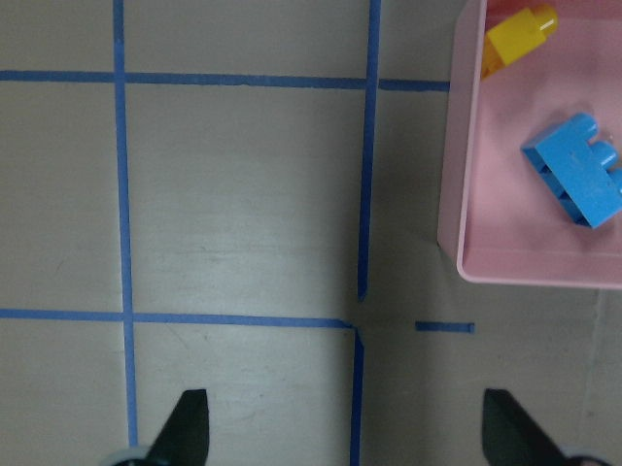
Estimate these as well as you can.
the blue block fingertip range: 34 cm
